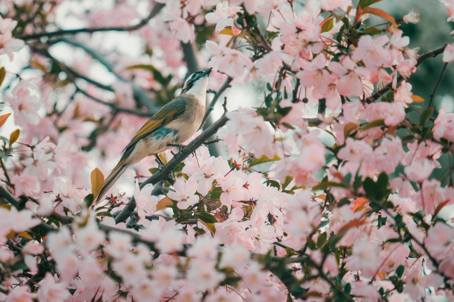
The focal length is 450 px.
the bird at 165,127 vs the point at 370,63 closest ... The point at 370,63
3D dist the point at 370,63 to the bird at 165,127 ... 25 centimeters
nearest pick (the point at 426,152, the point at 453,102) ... The point at 426,152
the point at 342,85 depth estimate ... 25 centimeters
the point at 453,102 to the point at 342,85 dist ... 46 centimeters
